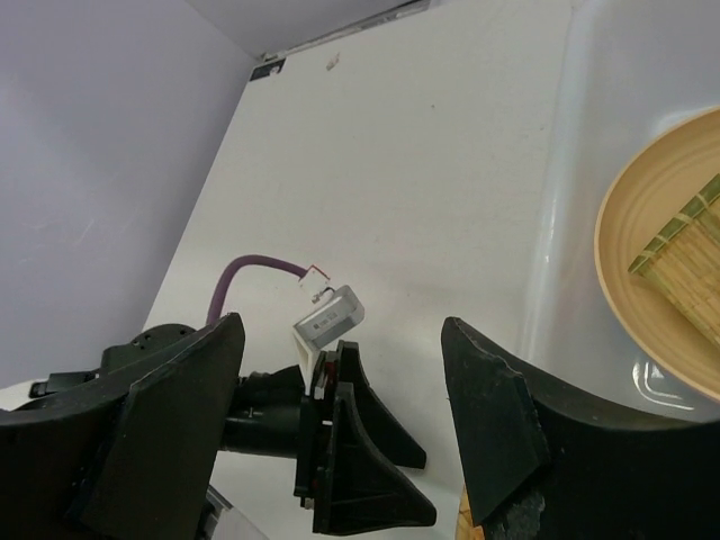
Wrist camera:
(1) Determine whether the plate at pixel 653,215 is located at a distance greater than 100 millimetres from the camera. Yes or no?
Solution: yes
(2) the depth at the woven tray at pixel 689,253? Reply in plain English.
Solution: Depth: 257 millimetres.
(3) I want to know how far the plate at pixel 653,215 is from the point at 147,104. Reply in plain English.
Solution: Close to 832 millimetres.
(4) Which of the point at 147,104 and the point at 402,59 is at the greater distance from the camera? Reply in plain English.
Solution: The point at 147,104 is further away.
